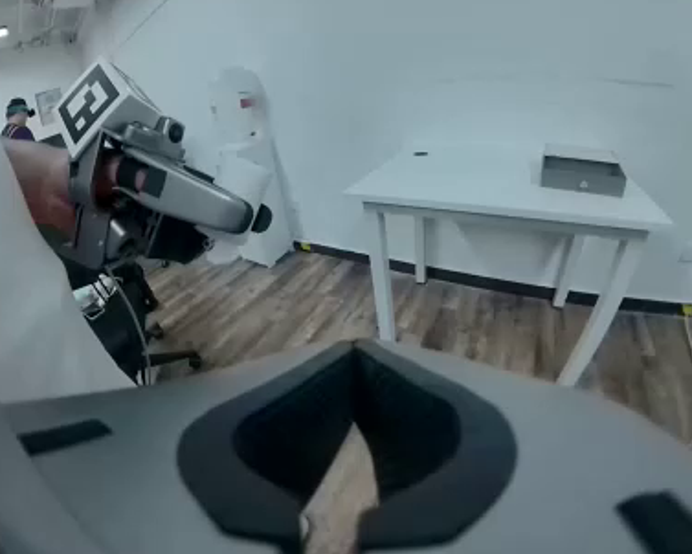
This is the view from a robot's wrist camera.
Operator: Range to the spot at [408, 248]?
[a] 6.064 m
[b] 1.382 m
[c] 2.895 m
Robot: b
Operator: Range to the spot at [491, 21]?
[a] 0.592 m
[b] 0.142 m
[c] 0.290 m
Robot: a
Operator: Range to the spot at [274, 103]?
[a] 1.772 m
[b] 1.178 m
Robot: b
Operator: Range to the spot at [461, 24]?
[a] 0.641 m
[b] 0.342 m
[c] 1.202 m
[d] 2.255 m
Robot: a
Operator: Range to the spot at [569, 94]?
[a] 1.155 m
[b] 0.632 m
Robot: b
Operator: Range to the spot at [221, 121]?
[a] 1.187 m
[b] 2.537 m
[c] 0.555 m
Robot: a
